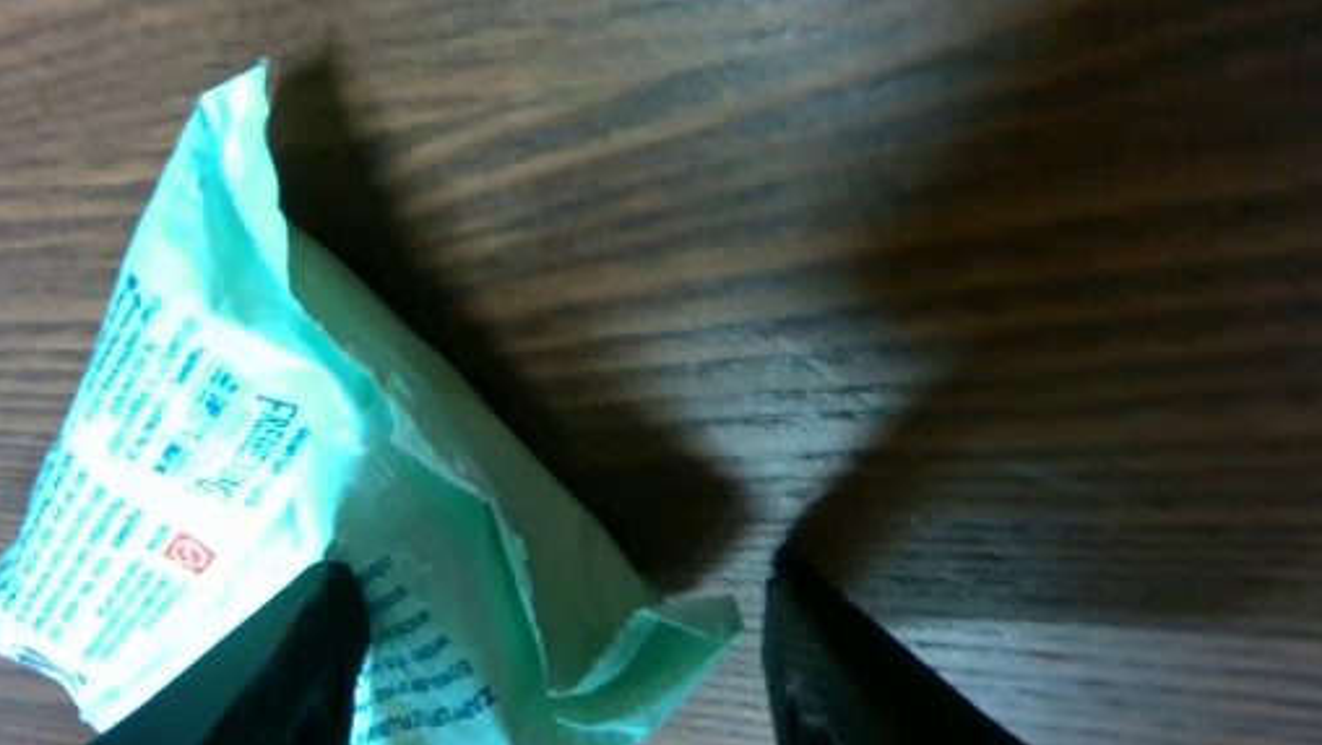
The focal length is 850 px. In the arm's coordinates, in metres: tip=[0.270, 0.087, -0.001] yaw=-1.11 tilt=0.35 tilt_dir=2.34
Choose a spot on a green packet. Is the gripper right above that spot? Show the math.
Green packet: pixel (279, 444)
Where the gripper would land: (568, 607)
Offset right in the image ≈ -0.033 m
Offset up in the image ≈ 0.017 m
Image right, in the arm's axes = (cos(yaw), sin(yaw)) = (cos(-1.11), sin(-1.11)) = (0.445, -0.896)
Image up, in the arm's axes = (-sin(yaw), cos(yaw)) = (0.896, 0.445)
Move = offset right × image right + offset up × image up = -0.033 × (0.445, -0.896) + 0.017 × (0.896, 0.445) = (0.001, 0.037) m
New position = tip + move = (0.270, 0.087) + (0.001, 0.037) = (0.271, 0.124) m
Distance to move = √(0.001² + 0.037²) = 0.037 m
Lined up (within 0.02 m)? 0.037 ≥ 0.02, so no
